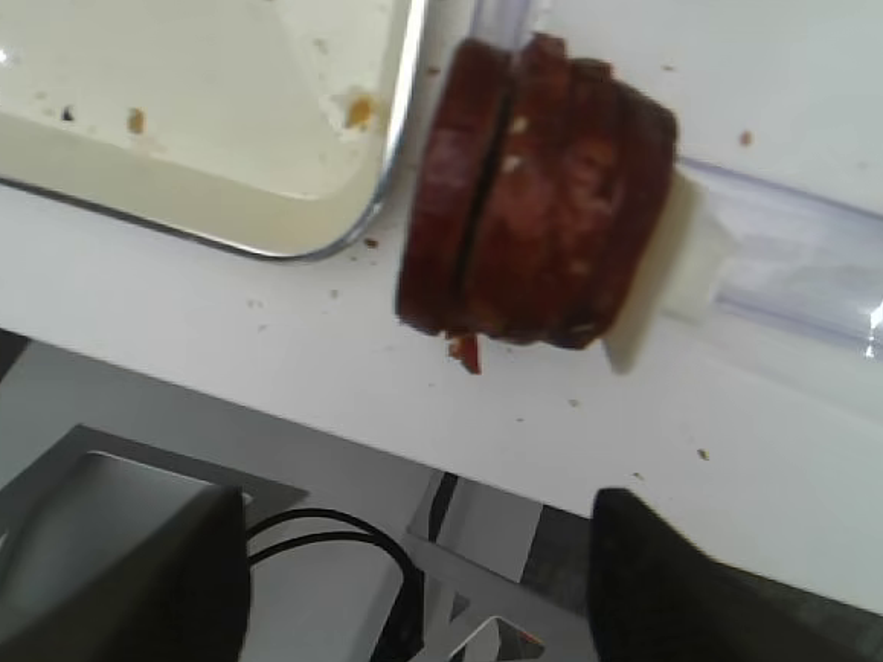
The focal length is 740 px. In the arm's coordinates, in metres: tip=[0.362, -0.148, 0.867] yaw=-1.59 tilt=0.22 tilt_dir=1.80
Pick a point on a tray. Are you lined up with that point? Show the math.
Tray: at (231, 122)
Spot straight below the gripper: (480, 357)
Offset right in the picture ≈ -0.072 m
Offset up in the picture ≈ 0.049 m
Picture right, in the arm's axes = (cos(yaw), sin(yaw)) = (cos(-1.59), sin(-1.59)) = (-0.019, -1.000)
Picture up, in the arm's axes = (-sin(yaw), cos(yaw)) = (1.000, -0.019)
Move = offset right * picture right + offset up * picture up = -0.072 * (-0.019, -1.000) + 0.049 * (1.000, -0.019) = (0.050, 0.071) m
Goal = tip + move = (0.362, -0.148) + (0.050, 0.071) = (0.412, -0.077) m
Length of the move = sqrt(0.050^2 + 0.071^2) = 0.087 m
Lined up (within 0.02 m)? 0.087 >= 0.02, so no
